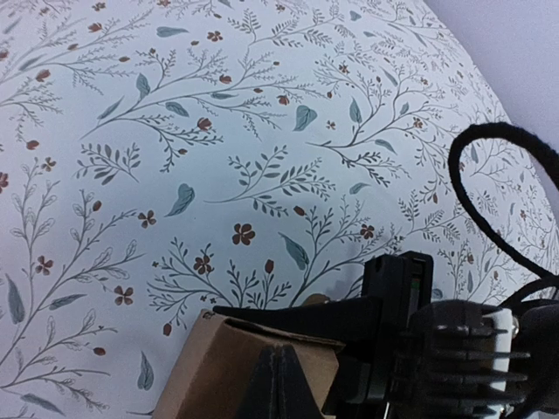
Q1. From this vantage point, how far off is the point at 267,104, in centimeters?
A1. Roughly 25.2 centimeters from the viewpoint.

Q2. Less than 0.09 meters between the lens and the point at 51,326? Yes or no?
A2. no

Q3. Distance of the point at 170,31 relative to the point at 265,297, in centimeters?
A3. Around 26.0 centimeters, point to point.

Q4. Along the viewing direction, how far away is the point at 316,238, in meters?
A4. The depth is 0.226 meters.

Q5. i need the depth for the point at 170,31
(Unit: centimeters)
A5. Its depth is about 24.9 centimeters.

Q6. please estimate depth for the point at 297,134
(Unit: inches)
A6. Depth: 9.9 inches.

